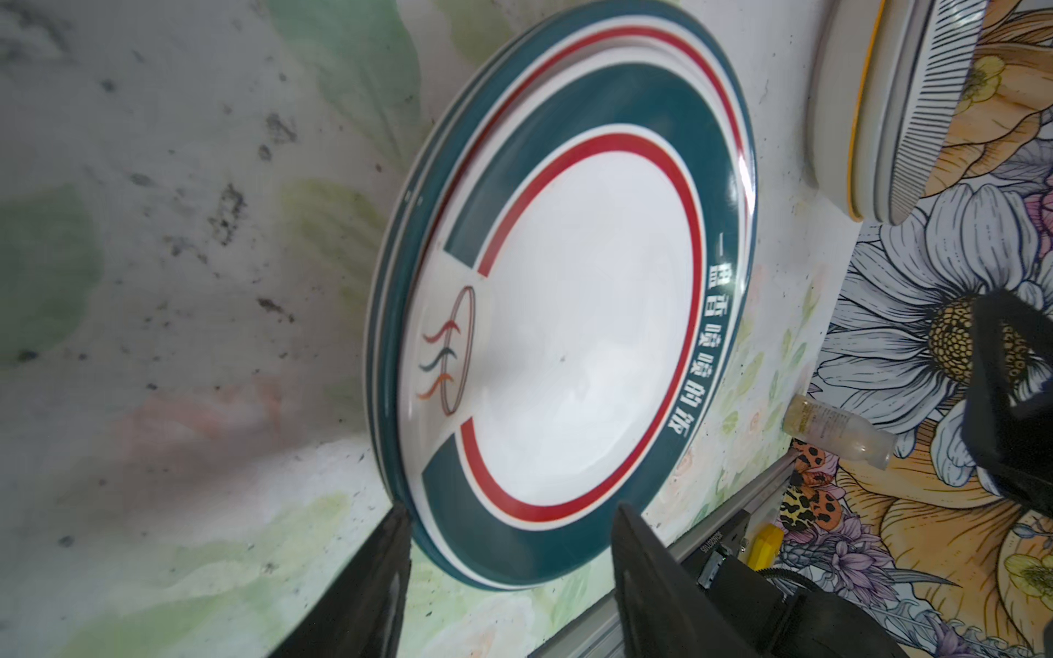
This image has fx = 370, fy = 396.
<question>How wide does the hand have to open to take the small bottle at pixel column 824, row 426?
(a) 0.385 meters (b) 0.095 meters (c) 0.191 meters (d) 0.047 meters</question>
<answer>(d) 0.047 meters</answer>
